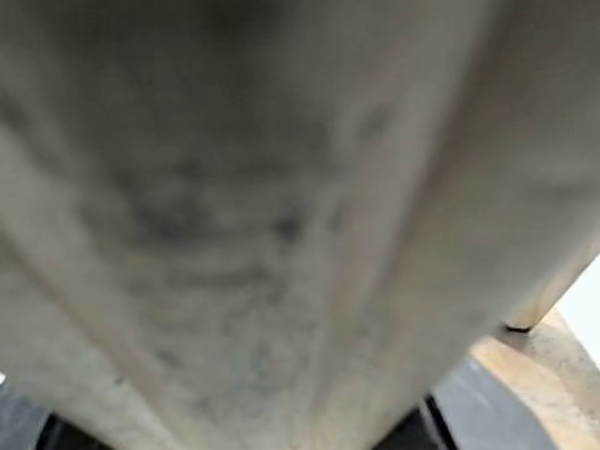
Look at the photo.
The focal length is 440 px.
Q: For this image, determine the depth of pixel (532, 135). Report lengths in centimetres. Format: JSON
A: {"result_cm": 4.2}
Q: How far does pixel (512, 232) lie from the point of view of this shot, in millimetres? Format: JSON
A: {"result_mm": 47}
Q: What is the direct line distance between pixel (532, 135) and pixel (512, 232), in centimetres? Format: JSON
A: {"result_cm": 1.0}
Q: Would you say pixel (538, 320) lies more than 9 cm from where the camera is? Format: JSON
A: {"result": true}
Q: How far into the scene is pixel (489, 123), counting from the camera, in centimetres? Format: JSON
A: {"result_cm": 4.1}
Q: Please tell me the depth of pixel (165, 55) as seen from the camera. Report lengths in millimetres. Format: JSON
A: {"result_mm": 33}
